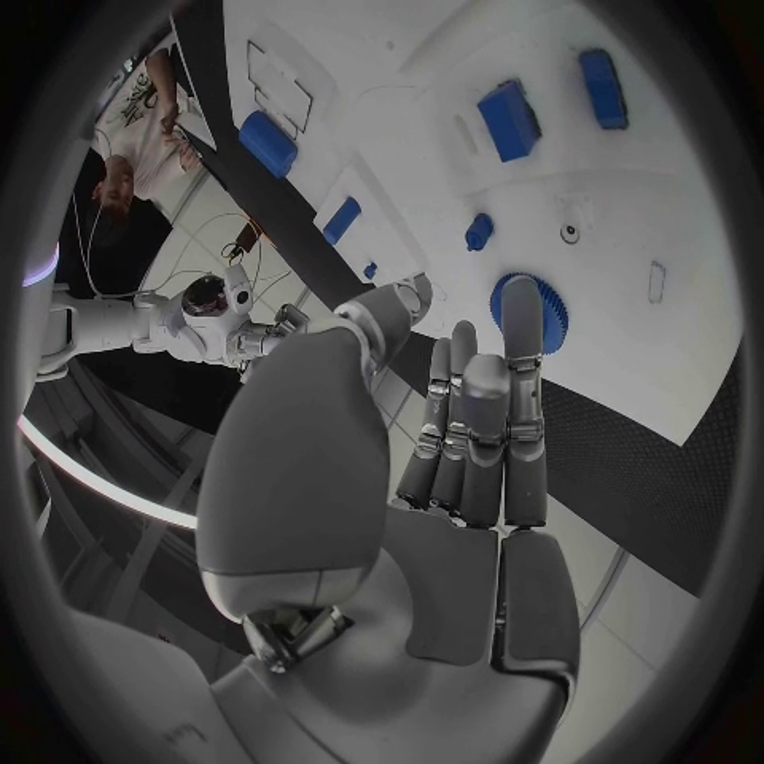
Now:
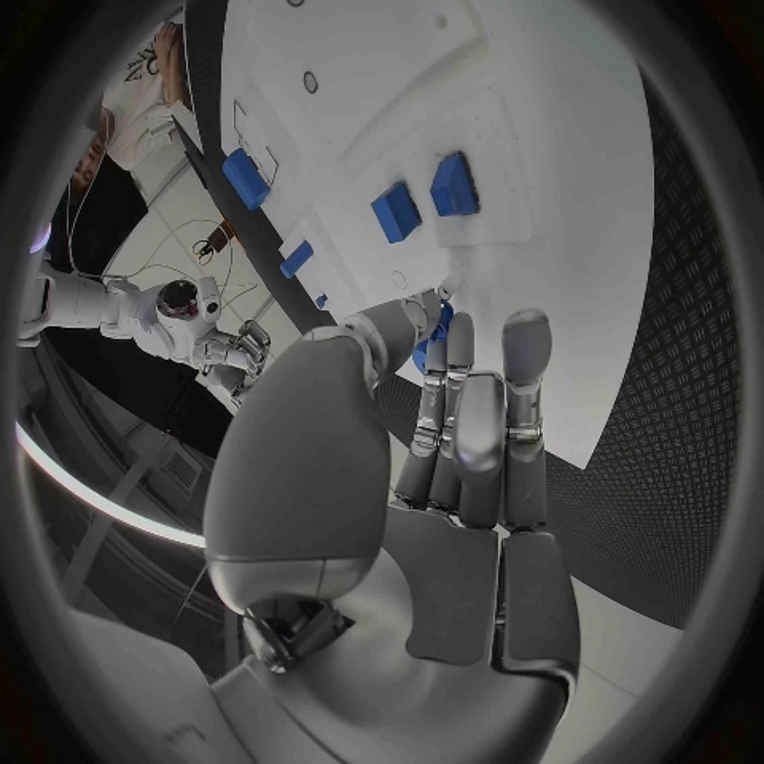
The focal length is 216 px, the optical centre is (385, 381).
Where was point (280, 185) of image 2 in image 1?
[312, 138]
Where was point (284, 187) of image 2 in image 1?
[316, 139]
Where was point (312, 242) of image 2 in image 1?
[359, 197]
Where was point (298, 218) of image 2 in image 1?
[338, 173]
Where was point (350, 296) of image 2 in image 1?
[412, 258]
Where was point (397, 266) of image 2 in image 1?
[487, 204]
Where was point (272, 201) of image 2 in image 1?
[302, 165]
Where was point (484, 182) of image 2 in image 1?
out of view
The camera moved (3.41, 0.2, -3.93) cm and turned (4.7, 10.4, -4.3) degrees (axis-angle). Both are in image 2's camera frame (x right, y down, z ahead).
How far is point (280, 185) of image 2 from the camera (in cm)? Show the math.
In image 1: (312, 138)
Lens distortion: too large to triangulate
Estimated depth ≈ 17.9 cm
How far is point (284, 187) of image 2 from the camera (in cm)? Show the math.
In image 1: (316, 139)
Lens distortion: too large to triangulate
Estimated depth ≈ 17.8 cm
